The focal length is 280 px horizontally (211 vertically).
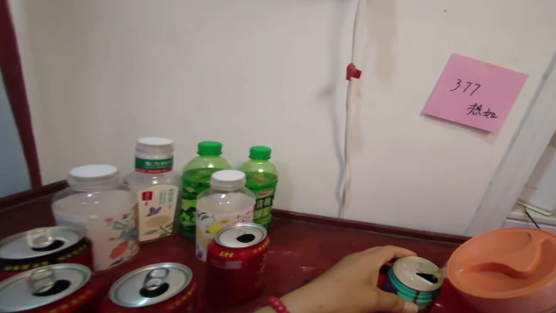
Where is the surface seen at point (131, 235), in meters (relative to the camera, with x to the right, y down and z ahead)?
(-0.178, 0.138, 0.483)

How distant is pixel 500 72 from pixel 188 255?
625 mm

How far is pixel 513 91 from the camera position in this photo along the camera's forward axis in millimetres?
366

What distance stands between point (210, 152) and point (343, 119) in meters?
0.215

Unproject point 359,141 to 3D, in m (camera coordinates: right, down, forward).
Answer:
(0.144, -0.036, 0.502)

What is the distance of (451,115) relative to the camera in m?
0.418

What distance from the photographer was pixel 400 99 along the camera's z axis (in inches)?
17.46

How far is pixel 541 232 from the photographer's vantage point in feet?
0.722

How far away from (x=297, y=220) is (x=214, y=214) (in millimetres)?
212

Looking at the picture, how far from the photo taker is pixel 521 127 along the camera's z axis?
1.248ft

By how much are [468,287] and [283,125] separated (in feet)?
1.394

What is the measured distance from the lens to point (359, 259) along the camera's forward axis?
297mm

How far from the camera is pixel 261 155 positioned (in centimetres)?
48.4

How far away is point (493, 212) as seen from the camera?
462 mm

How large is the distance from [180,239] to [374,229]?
0.327 meters

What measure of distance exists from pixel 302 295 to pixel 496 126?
43.3 cm

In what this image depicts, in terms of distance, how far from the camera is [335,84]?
1.550 ft

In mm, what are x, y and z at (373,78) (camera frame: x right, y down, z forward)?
(151, -171, 442)
